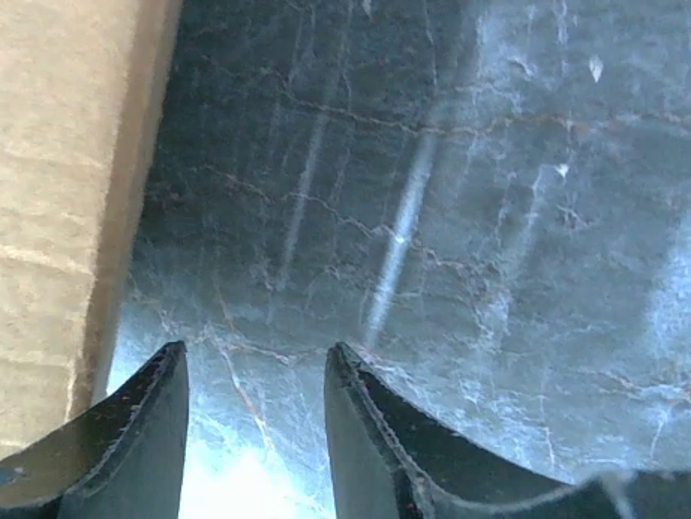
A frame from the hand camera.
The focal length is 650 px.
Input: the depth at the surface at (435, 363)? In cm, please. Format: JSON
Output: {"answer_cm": 19.1}
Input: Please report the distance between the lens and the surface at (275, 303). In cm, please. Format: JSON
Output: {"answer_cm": 22.8}
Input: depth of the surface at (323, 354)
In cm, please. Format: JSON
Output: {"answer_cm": 21.6}
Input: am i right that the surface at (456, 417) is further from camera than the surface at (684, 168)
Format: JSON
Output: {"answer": true}
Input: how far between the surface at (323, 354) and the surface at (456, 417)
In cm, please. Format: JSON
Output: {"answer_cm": 5.0}
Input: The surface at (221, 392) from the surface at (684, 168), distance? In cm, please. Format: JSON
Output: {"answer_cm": 16.9}
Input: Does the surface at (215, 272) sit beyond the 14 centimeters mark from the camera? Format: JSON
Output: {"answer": true}
